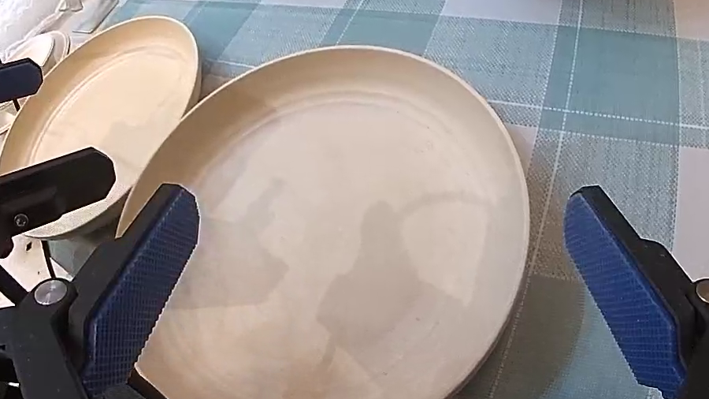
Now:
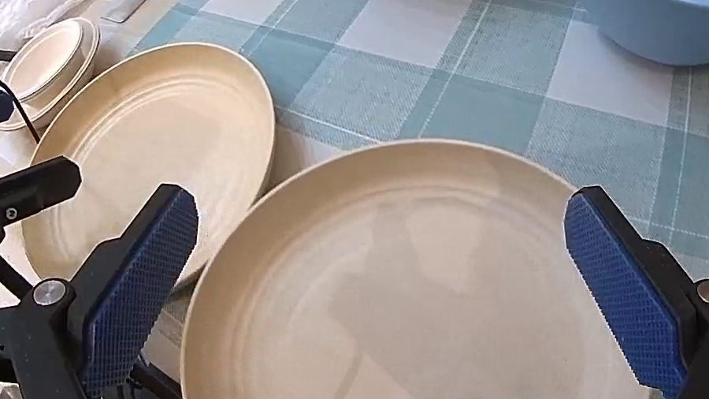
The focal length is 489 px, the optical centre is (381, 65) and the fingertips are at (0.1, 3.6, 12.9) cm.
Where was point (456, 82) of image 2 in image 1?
[360, 15]
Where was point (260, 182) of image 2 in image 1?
[182, 113]
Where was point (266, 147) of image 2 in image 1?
[191, 89]
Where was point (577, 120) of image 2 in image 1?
[469, 29]
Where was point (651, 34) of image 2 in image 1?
out of view
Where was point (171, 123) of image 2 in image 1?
[120, 89]
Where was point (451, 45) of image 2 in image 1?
out of view
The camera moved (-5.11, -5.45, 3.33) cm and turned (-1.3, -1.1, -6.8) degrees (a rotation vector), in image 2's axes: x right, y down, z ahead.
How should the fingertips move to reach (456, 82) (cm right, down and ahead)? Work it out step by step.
In image 1: (360, 15)
Lens distortion: small
With the camera's turn undone = (360, 15) rotated by (1.3, 1.1, 6.8) degrees = (376, 2)
Parallax in x = 376 − 456 = -80 px
Pixels from centre = 376 − 381 = -5 px
Depth = (focal length × move right − pixels from centre × move ahead) / parallax = (489 × (-5.11) − (-5) × 3.33) / (-80) = (-2498.79 − (-16.65)) / (-80) = -2482.14 / (-80) = 31.0 cm
Right of the camera = (x − centre x) × depth / focal length = (456 − 381) × 31.0 / 489 = 4.8 cm
Down from the camera = (y − centre y) × depth / focal length = (82 − 65) × 31.0 / 489 = 1.1 cm
Offset = (right, down, depth) − fingertips = (4.8, 1.1, 31.0) − (0.1, 3.6, 12.9) = (4.7, -2.5, 18.1) cm
If I closed now, would that point be between the fingertips? no
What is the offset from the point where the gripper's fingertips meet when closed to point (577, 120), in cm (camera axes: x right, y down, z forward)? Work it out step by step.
In image 1: (469, 29)
Lens distortion: too large to triangulate
Depth by eye ≈ 27.0 cm
Right of the camera ≈ 11.5 cm
Down from the camera ≈ 3.2 cm
Offset = (right, down, depth) − fingertips = (11.5, 3.2, 27.0) − (0.1, 3.6, 12.9) = (11.4, -0.4, 14.1) cm
If I closed now, would that point be between the fingertips? no
